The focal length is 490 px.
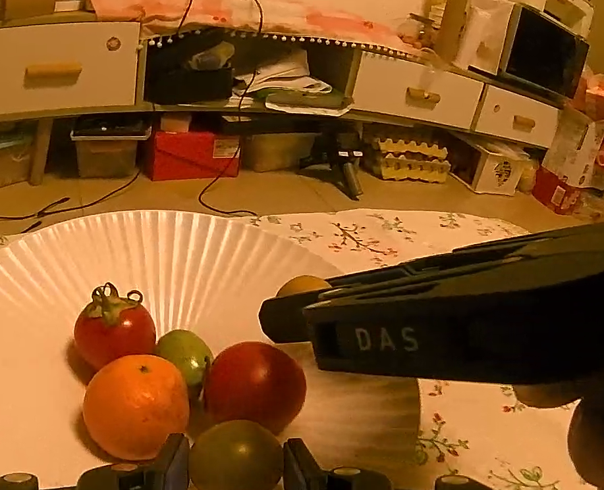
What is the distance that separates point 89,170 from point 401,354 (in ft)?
3.716

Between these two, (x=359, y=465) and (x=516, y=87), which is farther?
(x=516, y=87)

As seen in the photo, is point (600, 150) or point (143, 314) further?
point (600, 150)

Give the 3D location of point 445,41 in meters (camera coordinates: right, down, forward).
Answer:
(0.443, -0.628, 1.356)

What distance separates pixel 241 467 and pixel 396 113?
51.98 inches

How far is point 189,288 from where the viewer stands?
25.7 cm

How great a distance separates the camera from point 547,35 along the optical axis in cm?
137.6

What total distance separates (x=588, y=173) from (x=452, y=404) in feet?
6.035

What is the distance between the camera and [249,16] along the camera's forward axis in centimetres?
105.8

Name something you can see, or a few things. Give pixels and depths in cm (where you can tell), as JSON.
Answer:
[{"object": "white fluted plate", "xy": [20, 339], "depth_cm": 19.0}, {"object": "dark green tomato", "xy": [235, 462], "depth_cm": 13.3}, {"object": "stemmed tomato", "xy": [113, 326], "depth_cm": 18.9}, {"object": "small green fruit", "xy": [186, 351], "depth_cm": 20.2}, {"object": "yellow-brown round fruit", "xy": [303, 283]}, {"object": "red tomato", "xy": [255, 385], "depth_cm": 18.2}]

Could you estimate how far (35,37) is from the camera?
84.7 centimetres

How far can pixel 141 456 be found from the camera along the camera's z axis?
0.164 meters

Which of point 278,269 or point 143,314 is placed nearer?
point 143,314

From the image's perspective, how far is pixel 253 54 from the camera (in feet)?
3.761

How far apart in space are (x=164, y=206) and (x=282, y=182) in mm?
345

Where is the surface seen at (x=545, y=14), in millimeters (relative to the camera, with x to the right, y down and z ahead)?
(790, -766, 1311)

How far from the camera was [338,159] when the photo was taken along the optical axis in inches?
51.31

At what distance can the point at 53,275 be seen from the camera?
8.81 inches
